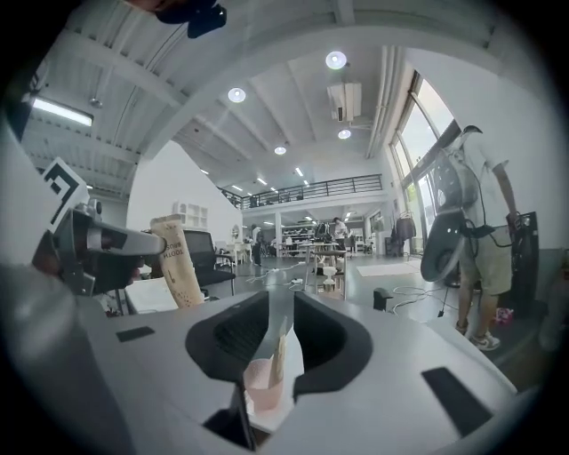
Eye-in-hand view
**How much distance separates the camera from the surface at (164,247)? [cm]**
~15.0 cm.

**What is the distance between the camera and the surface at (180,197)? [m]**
~2.928 m.

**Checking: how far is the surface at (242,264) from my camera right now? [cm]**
~453.3 cm.

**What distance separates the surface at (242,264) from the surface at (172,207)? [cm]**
~285.7 cm.

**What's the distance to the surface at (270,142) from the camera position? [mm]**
~5410 mm.

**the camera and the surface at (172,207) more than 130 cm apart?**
Yep.

